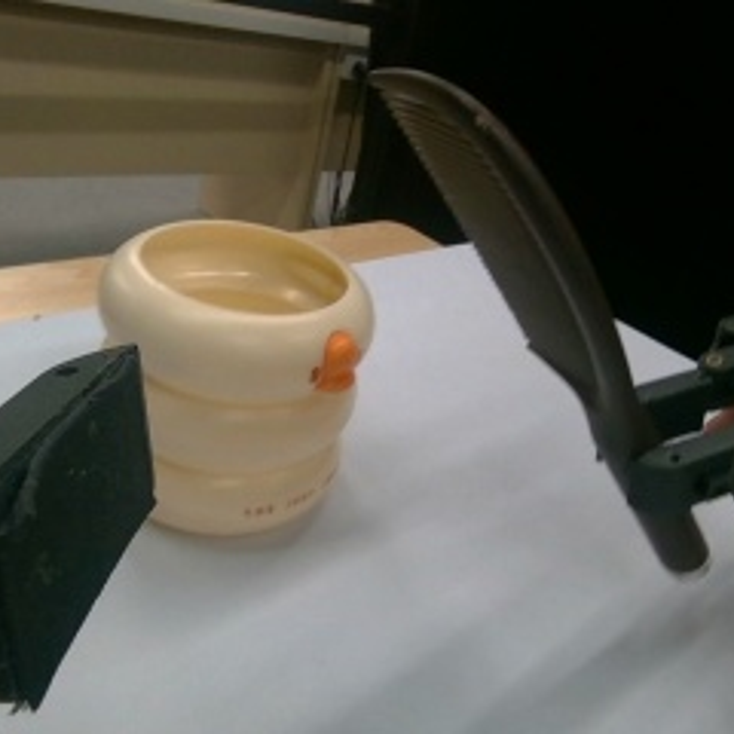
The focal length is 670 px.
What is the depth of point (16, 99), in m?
1.344
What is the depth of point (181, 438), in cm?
23.5
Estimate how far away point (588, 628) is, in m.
0.269
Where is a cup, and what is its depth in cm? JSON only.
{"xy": [240, 454], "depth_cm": 23.8}
